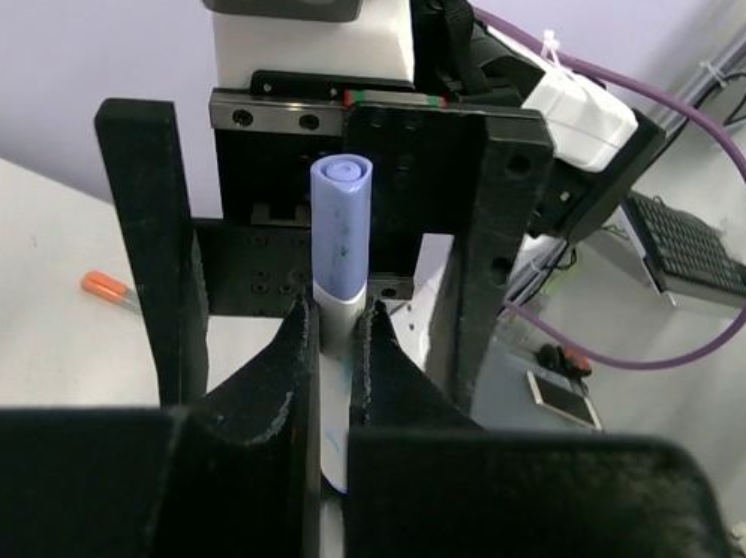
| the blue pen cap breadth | 1.2 cm |
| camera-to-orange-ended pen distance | 63.5 cm |
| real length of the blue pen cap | 3.3 cm |
